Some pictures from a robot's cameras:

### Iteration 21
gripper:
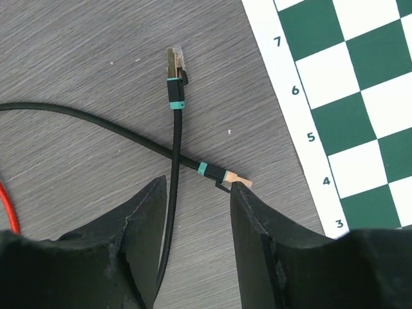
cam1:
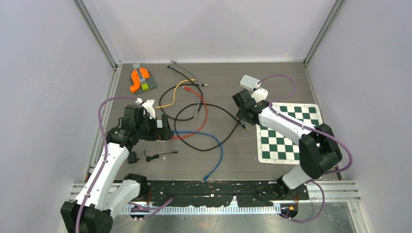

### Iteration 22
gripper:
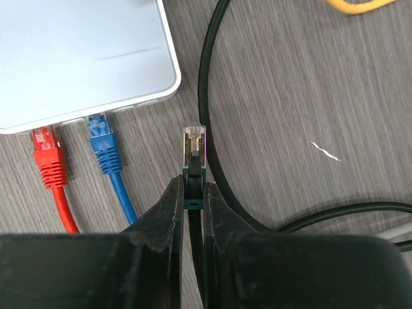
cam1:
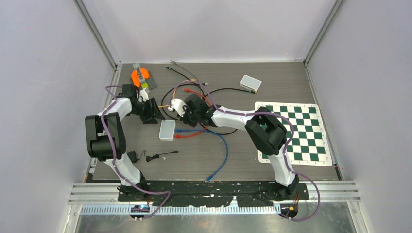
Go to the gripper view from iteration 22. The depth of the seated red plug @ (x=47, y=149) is 0.149 m.
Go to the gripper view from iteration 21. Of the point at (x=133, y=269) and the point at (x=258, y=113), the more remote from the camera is the point at (x=258, y=113).
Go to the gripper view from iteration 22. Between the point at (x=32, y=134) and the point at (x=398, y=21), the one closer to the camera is the point at (x=32, y=134).
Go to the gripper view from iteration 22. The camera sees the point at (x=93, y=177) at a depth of 0.168 m.
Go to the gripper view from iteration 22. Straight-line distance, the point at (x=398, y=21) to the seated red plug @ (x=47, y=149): 0.242 m.
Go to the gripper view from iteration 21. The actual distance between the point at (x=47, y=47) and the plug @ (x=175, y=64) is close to 0.111 m.
